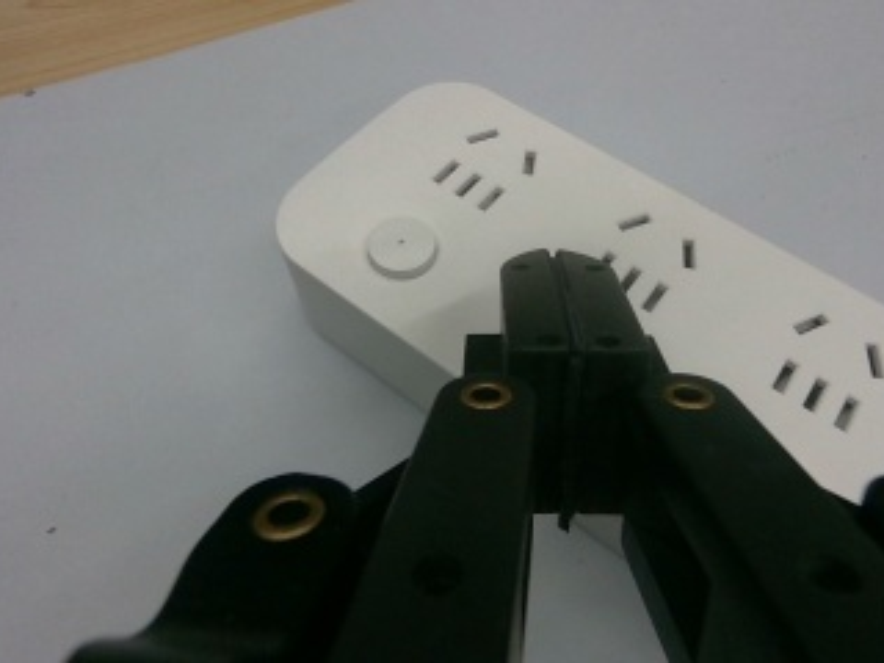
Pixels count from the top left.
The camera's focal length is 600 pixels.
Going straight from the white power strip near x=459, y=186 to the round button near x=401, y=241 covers 2 cm.
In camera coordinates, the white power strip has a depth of 14 cm.
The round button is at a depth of 13 cm.
